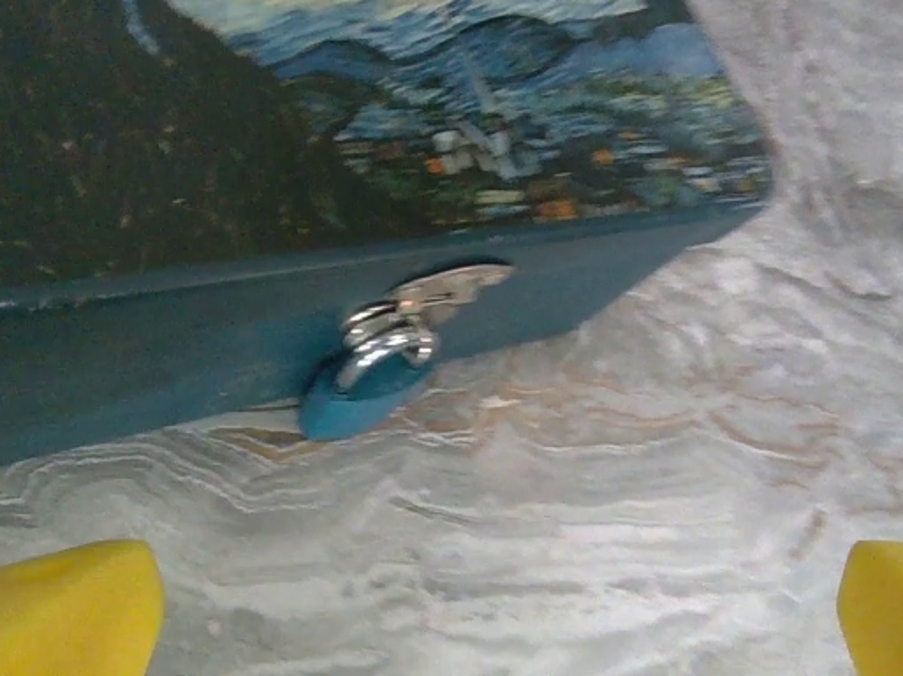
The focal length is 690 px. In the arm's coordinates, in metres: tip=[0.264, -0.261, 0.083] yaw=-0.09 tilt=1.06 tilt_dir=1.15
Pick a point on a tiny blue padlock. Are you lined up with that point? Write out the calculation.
Tiny blue padlock: pixel (370, 384)
Spot straight below the gripper: (334, 620)
Offset right in the image ~ -0.007 m (as if seen from straight overhead; perspective puts the point's pixel right of the landing spot)
Offset up in the image ~ 0.041 m
Image right, in the arm's axes = (cos(yaw), sin(yaw)) = (cos(-0.09), sin(-0.09)) = (0.996, -0.090)
Image up, in the arm's axes = (-sin(yaw), cos(yaw)) = (0.090, 0.996)
Move = offset right * image right + offset up * image up = -0.007 * (0.996, -0.090) + 0.041 * (0.090, 0.996) = (-0.003, 0.041) m
New position = tip + move = (0.264, -0.261) + (-0.003, 0.041) = (0.261, -0.220) m
Length of the move = sqrt((-0.003)**2 + 0.041**2) = 0.041 m
Lined up (within 0.02 m)? 0.041 >= 0.02, so no
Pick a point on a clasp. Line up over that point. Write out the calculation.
Clasp: pixel (446, 286)
Spot straight below the gripper: (334, 620)
Offset right in the image ~ -0.005 m (as if seen from straight overhead; perspective puts the point's pixel right of the landing spot)
Offset up in the image ~ 0.048 m
Image right, in the arm's axes = (cos(yaw), sin(yaw)) = (cos(-0.09), sin(-0.09)) = (0.996, -0.090)
Image up, in the arm's axes = (-sin(yaw), cos(yaw)) = (0.090, 0.996)
Move = offset right * image right + offset up * image up = -0.005 * (0.996, -0.090) + 0.048 * (0.090, 0.996) = (-0.001, 0.048) m
New position = tip + move = (0.264, -0.261) + (-0.001, 0.048) = (0.263, -0.213) m
Length of the move = sqrt((-0.001)**2 + 0.048**2) = 0.048 m
Lined up before the move (within 0.02 m)? 0.048 >= 0.02, so no
